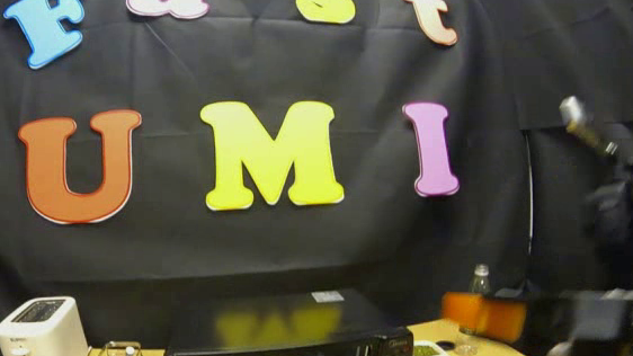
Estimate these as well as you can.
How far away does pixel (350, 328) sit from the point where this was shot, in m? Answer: 0.434 metres
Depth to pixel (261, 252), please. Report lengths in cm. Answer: 79.5 centimetres
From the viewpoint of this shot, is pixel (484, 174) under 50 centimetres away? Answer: no
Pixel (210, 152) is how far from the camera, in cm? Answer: 80.0 centimetres
